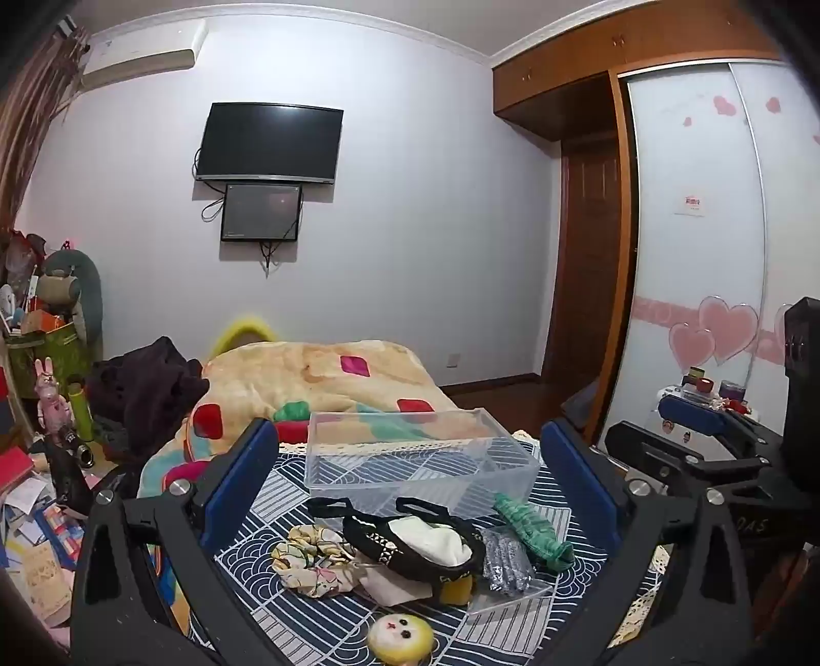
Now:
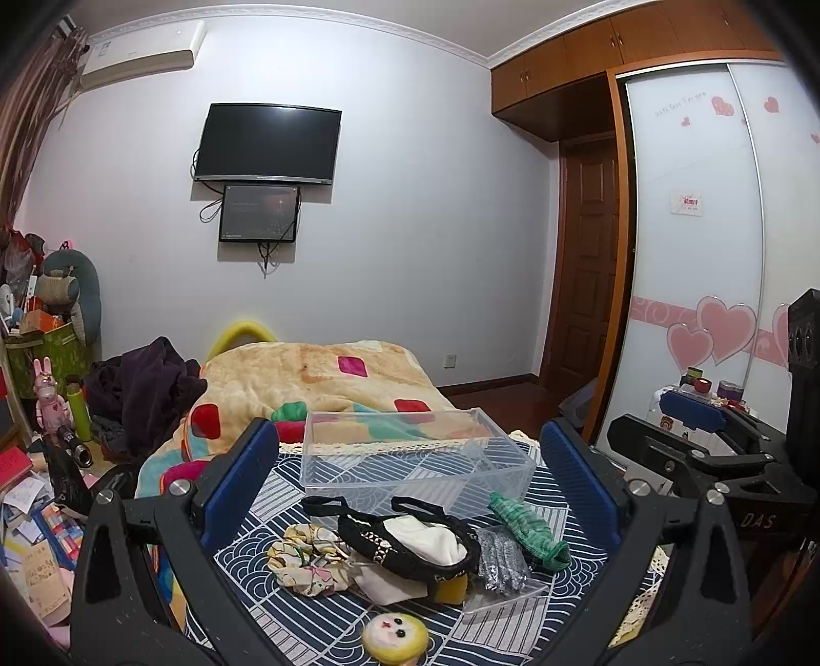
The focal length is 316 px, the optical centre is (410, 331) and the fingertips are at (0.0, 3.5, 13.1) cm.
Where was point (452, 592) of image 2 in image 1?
[457, 593]
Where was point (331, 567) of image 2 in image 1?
[335, 568]
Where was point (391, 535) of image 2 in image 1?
[396, 536]
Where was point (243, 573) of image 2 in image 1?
[247, 574]
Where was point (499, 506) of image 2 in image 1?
[504, 507]
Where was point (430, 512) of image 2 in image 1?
[435, 513]
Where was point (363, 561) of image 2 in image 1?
[368, 562]
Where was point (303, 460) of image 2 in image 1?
[307, 460]
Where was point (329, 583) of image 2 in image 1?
[333, 584]
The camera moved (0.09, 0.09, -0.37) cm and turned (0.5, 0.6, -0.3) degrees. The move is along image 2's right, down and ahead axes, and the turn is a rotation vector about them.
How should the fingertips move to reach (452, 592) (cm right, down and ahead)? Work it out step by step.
In image 1: (457, 593)
Lens distortion: too large to triangulate
Depth ≈ 19.7 cm
Right of the camera ≈ 3.5 cm
Down from the camera ≈ 22.1 cm
From the fingertips = (right, down, depth) - fingertips = (3.5, 22.1, 19.7) - (0.0, 3.5, 13.1) = (3.5, 18.6, 6.6) cm
If I closed now, would that point be between the fingertips? no
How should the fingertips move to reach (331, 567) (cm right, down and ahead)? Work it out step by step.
In image 1: (335, 568)
Lens distortion: too large to triangulate
Depth ≈ 21.8 cm
Right of the camera ≈ -7.1 cm
Down from the camera ≈ 21.1 cm
From the fingertips = (right, down, depth) - fingertips = (-7.1, 21.1, 21.8) - (0.0, 3.5, 13.1) = (-7.1, 17.6, 8.7) cm
If I closed now, would that point be between the fingertips? no
